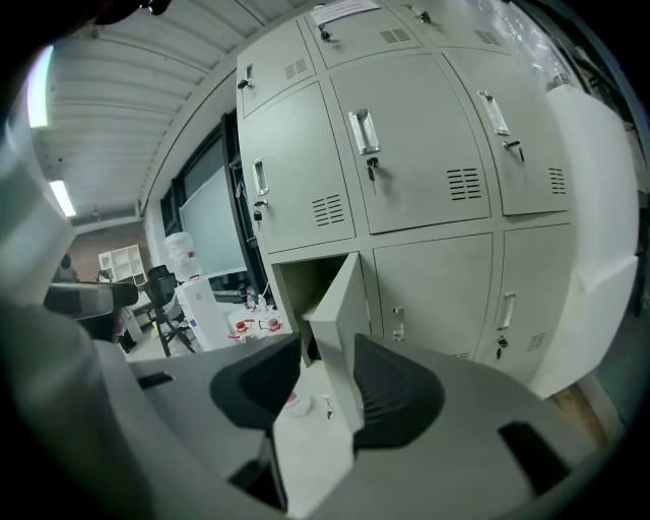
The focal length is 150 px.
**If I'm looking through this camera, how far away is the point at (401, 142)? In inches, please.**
around 9.6 inches

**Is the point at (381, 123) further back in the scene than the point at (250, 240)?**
no

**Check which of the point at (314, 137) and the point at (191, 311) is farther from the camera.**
the point at (191, 311)

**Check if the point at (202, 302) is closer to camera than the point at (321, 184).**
no

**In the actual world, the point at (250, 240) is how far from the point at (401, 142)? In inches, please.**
around 57.9 inches

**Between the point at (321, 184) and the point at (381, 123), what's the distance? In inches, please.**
around 7.3 inches

